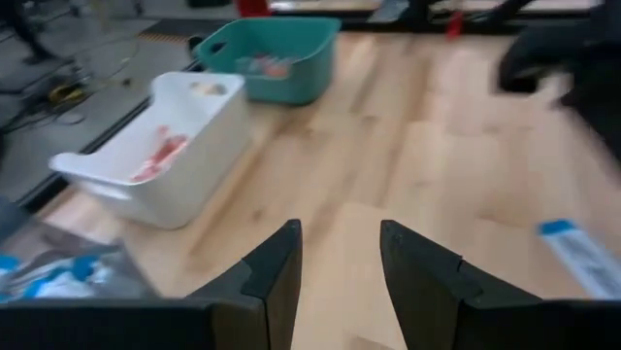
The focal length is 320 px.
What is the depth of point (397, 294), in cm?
9.0
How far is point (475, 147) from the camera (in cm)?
37.1
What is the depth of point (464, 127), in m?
0.40
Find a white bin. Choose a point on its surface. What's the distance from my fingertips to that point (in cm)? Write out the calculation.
Where the fingertips would meet: pixel (342, 233), depth ~ 11.0 cm
White bin: pixel (154, 146), depth ~ 42.5 cm
Ahead = object depth - fingertip depth = 42.5 - 11.0 = 31.5 cm
Right of the fingertips ~ -22.5 cm
Down from the fingertips ~ -6.2 cm
Distance = sqrt(ahead**2 + right**2 + down**2) = sqrt(31.5**2 + (-22.5)**2 + (-6.2)**2) = 39.2 cm
